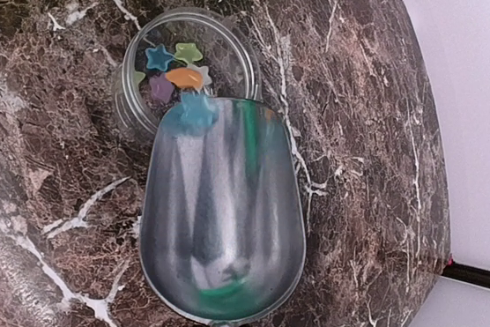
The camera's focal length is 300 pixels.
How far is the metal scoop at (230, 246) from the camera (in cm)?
11.1
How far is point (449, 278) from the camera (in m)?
0.577
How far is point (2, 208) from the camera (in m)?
0.164
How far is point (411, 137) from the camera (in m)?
0.394
